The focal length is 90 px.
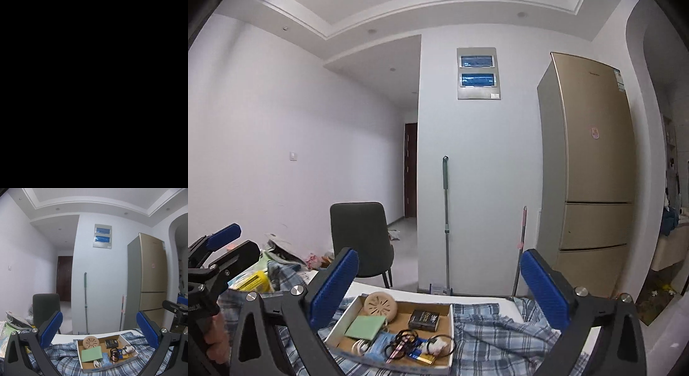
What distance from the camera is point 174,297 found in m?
1.098

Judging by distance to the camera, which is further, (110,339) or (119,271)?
(119,271)

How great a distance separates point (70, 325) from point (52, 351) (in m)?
1.915

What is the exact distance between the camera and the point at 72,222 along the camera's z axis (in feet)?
5.840

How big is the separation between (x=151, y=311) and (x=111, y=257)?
1083mm

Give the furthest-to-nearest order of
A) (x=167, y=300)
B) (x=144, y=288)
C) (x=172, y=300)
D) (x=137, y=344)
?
(x=172, y=300) > (x=144, y=288) > (x=137, y=344) > (x=167, y=300)

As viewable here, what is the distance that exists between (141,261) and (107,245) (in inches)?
27.59

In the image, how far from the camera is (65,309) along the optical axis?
3089mm

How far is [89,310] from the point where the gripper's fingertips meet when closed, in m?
1.394

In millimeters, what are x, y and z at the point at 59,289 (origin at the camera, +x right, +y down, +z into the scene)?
(-1654, 361, 3983)

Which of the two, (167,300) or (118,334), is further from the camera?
(118,334)

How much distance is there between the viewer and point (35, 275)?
221.0 cm

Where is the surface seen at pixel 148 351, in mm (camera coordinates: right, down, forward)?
(269, 350, 280)

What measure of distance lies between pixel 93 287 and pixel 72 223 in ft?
5.444

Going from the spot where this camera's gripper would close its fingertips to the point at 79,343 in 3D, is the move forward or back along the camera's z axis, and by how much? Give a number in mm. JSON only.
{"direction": "forward", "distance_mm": 237}

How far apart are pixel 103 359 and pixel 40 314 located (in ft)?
3.114

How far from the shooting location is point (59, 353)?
25.6 centimetres

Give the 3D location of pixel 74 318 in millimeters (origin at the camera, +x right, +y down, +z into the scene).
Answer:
(-349, 637, 1432)

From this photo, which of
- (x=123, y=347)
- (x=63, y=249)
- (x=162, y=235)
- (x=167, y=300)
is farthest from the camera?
(x=63, y=249)

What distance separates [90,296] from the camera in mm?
1450

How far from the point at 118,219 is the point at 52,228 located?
1.721 meters

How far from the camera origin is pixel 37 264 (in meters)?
2.227

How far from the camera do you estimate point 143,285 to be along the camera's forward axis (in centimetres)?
99.3

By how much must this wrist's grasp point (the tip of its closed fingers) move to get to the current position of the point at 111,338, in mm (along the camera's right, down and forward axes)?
(87, 266, 280)

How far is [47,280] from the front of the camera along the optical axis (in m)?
3.080

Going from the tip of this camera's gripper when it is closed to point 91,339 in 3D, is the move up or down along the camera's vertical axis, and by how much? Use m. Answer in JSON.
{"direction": "down", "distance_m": 0.240}

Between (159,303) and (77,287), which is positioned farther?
(77,287)
